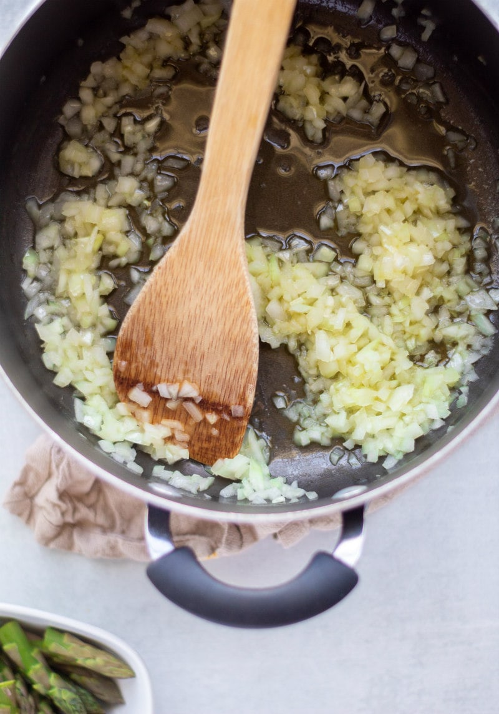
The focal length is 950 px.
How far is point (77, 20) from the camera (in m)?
0.529
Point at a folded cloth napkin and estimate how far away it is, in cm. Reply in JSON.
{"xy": [120, 512], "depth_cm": 54.4}
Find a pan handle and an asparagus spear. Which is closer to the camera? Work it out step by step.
Pan handle: at (265, 600), depth ≈ 48.3 cm
Asparagus spear: at (83, 654), depth ≈ 53.7 cm
Depths: 48.3 < 53.7
Closer to the camera: pan handle
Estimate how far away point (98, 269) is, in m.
0.538
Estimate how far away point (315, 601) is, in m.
0.480
